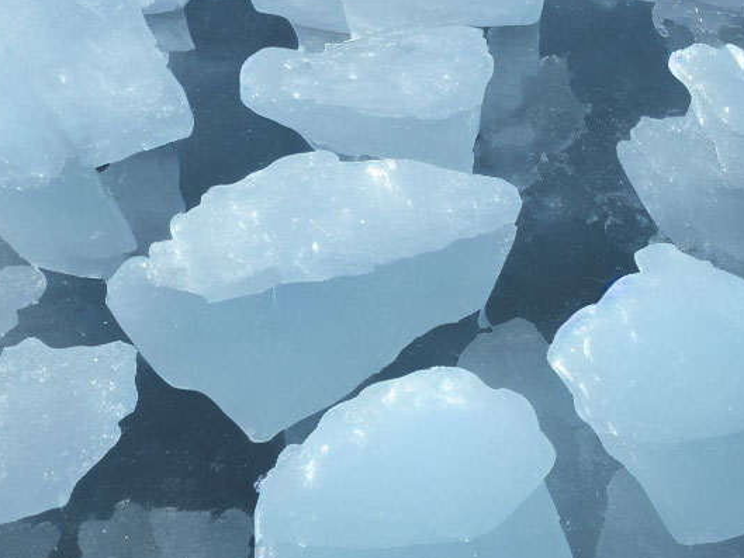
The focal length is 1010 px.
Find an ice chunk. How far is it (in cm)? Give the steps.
Position in the image: (312, 279)
Edges: (135, 343), (518, 205)
Size in pixels = sqrt((518 - 135)**2 + (343 - 205)**2) = 407 px
True size ~ 60.0 cm
Distance = focal length * true size / size in pixels = 1010 * 60.0 / 407 = 148.9 cm
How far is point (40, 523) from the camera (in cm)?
131.4
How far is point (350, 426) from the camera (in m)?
1.260
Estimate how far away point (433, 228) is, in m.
1.512
